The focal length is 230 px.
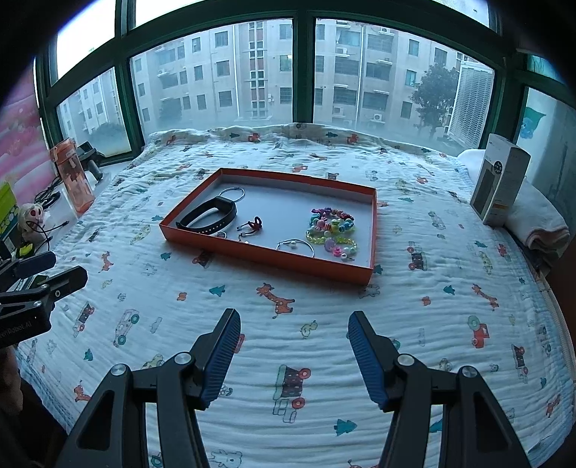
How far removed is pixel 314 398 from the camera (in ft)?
0.526

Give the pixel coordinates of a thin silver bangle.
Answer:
[293,243]

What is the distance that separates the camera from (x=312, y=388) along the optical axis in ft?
0.549

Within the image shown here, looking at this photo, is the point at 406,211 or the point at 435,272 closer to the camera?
the point at 435,272

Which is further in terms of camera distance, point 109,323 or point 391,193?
point 391,193

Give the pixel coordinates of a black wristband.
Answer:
[209, 218]

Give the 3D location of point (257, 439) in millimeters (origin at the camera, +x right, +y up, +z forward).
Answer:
(-27, -165, 130)

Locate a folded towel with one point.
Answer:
(536, 222)

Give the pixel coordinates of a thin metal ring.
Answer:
(232, 192)

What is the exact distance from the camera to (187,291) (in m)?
0.253

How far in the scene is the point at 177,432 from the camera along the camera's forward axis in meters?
0.038

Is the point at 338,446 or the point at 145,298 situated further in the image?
the point at 145,298

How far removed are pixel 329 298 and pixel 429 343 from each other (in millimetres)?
125

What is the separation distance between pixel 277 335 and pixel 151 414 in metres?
0.155

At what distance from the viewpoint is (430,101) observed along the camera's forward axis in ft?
1.640

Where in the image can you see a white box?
[500,184]

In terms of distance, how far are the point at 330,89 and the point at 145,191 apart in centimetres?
54.3

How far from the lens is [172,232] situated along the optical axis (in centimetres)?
30.4

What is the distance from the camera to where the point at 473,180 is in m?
0.452

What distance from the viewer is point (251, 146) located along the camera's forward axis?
589mm

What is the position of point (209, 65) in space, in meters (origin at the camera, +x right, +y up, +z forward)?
(-0.235, 0.512, 0.528)

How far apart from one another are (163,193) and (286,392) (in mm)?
446
